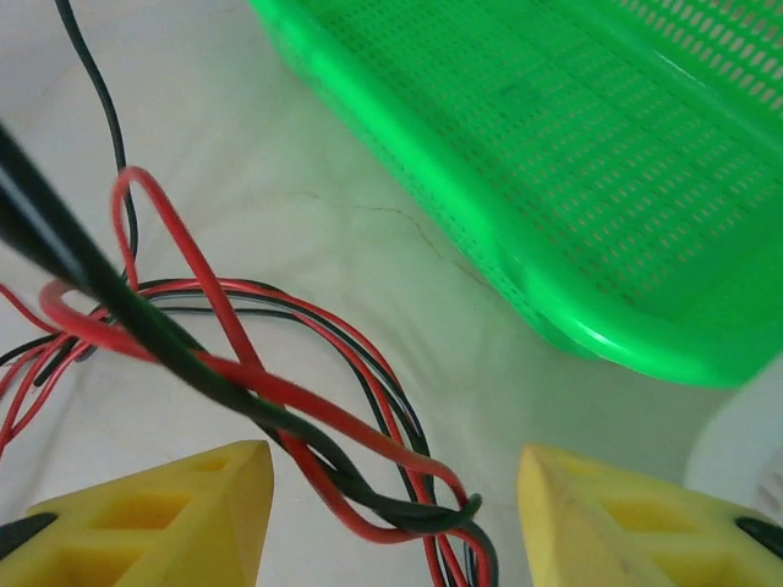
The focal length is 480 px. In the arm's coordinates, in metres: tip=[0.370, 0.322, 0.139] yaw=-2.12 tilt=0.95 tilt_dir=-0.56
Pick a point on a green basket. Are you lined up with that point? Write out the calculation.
Green basket: at (589, 143)
Spot straight below the gripper: (390, 507)
Error right in the image ≈ 0.117 m
Error up in the image ≈ 0.197 m
Image right, in the arm's axes = (cos(yaw), sin(yaw)) = (cos(-2.12), sin(-2.12)) = (-0.522, -0.853)
Image up, in the arm's axes = (-sin(yaw), cos(yaw)) = (0.853, -0.522)
Move = error right * image right + error up * image up = 0.117 * (-0.522, -0.853) + 0.197 * (0.853, -0.522) = (0.107, -0.203) m
Goal = tip + move = (0.370, 0.322) + (0.107, -0.203) = (0.477, 0.119) m
Length of the move = sqrt(0.107^2 + (-0.203)^2) = 0.229 m
Lined up (within 0.02 m)? 0.229 >= 0.02, so no
